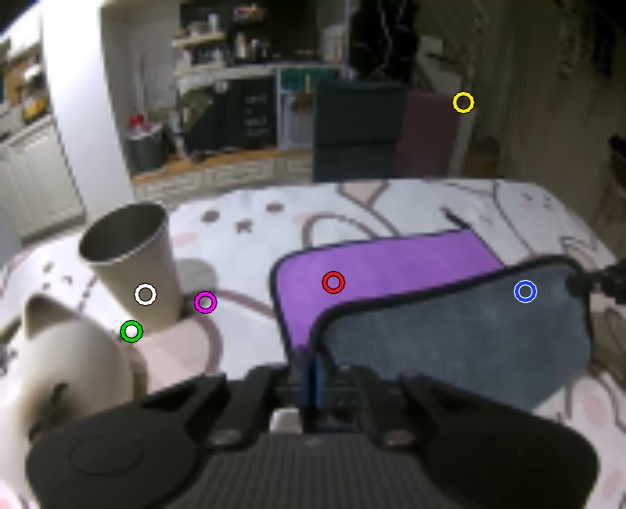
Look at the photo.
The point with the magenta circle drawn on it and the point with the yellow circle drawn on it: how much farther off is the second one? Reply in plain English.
143.2 centimeters, approximately.
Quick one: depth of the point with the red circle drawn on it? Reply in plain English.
Estimated at 29.9 centimeters.
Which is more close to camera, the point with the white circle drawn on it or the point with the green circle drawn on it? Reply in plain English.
The closer one is the point with the white circle drawn on it.
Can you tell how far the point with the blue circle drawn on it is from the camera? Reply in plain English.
Its depth is about 21.5 centimeters.
